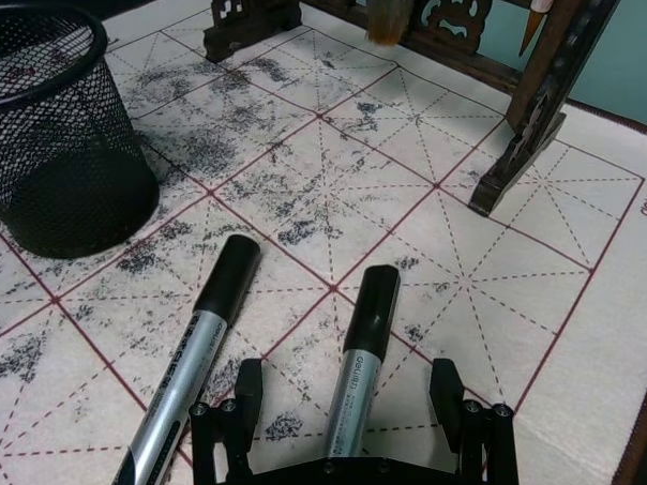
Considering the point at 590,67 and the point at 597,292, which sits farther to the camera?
the point at 590,67

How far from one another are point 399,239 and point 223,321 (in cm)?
10.7

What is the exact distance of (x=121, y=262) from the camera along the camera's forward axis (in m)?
0.228

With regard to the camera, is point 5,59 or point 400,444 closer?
point 400,444

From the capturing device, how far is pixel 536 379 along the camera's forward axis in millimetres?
191

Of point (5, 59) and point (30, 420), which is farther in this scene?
point (5, 59)

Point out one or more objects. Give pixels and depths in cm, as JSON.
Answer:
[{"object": "pen holder", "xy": [61, 142], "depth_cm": 18.2}, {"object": "mat", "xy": [501, 248], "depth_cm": 23.7}, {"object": "marker", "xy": [363, 326], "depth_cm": 18.8}]

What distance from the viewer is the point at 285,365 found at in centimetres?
19.5

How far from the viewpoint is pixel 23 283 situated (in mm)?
219

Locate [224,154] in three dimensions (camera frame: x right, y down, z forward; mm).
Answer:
(-66, -59, 282)

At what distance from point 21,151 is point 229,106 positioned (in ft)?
0.540

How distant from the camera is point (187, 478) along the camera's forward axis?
0.166 m

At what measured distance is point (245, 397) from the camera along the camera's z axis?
0.142 metres

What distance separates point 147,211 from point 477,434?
8.07 inches

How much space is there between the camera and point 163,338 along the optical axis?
20.2cm

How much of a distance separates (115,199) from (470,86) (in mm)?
277

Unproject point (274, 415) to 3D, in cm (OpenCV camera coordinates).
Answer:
(-2.1, 7.5, 18.1)

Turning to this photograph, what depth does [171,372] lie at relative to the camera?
177 millimetres
